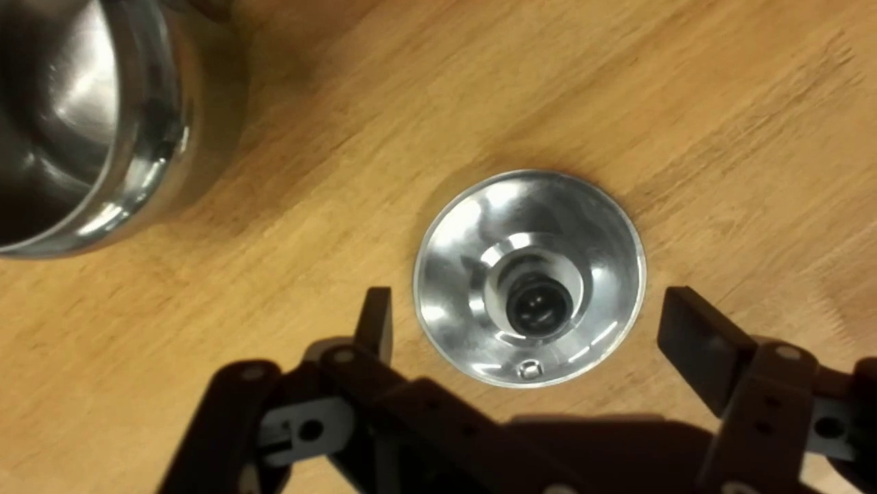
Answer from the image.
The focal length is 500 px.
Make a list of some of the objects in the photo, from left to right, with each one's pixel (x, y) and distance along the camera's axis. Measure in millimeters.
stainless steel pot: [116, 116], 127 mm
silver metal lid: [526, 278], 191 mm

